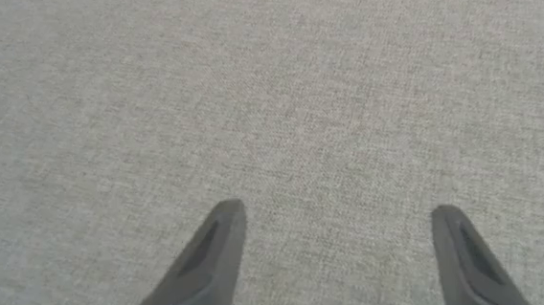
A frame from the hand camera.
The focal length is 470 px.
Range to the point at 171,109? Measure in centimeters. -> Estimated at 18 cm.
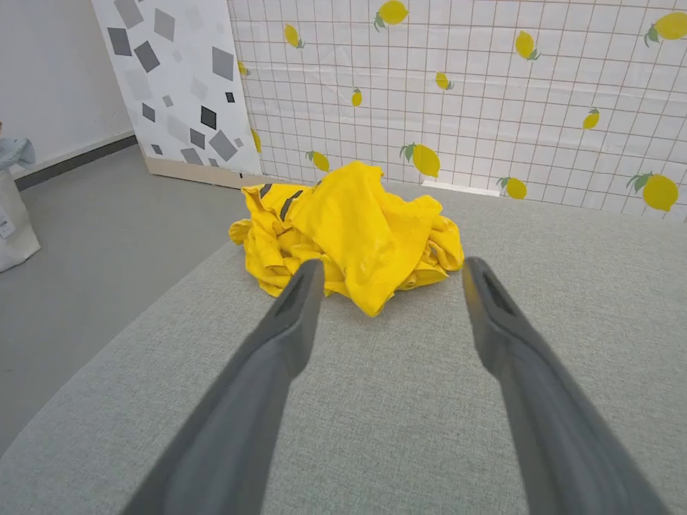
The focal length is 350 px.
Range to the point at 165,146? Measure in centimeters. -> Estimated at 136 cm.
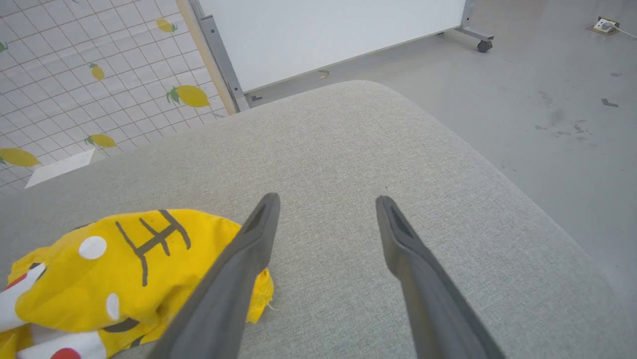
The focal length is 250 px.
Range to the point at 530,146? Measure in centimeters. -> Estimated at 77 cm.
